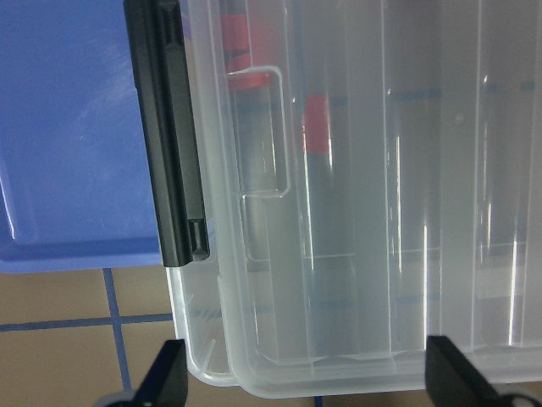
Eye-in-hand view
Camera-to-pixel <517, 136> range?

16.7 inches

Compared with pixel <456, 153>, is pixel <180, 91> farther from the camera? (yes/no)

no

At what distance from the camera does pixel <105, 271> appear?

18.0 inches

